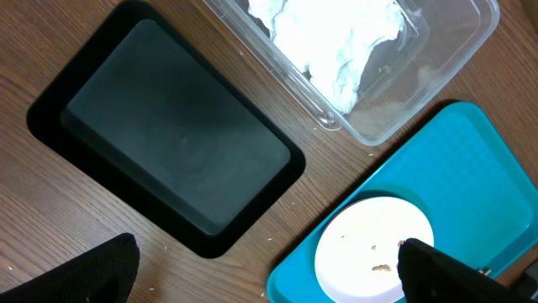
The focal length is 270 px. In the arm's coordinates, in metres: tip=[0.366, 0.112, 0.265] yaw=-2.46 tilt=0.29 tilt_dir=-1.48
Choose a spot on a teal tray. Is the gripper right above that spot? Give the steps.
Teal tray: at (452, 172)
Spot straight below the gripper: (235, 135)
Gap right in the image ≈ 0.329 m
Gap up in the image ≈ -0.060 m
Image right, in the arm's axes = (cos(yaw), sin(yaw)) = (cos(-2.46), sin(-2.46)) = (-0.777, -0.630)
Image up, in the arm's axes = (-sin(yaw), cos(yaw)) = (0.630, -0.777)
Move = gap right · image right + gap up · image up = 0.329 · (-0.777, -0.630) + (-0.060) · (0.630, -0.777) = (-0.293, -0.161) m
Target = tip + move = (0.366, 0.112) + (-0.293, -0.161) = (0.073, -0.049) m
Length of the move = √((-0.293)² + (-0.161)²) = 0.334 m
Lined up (within 0.02 m)? 0.334 ≥ 0.02, so no
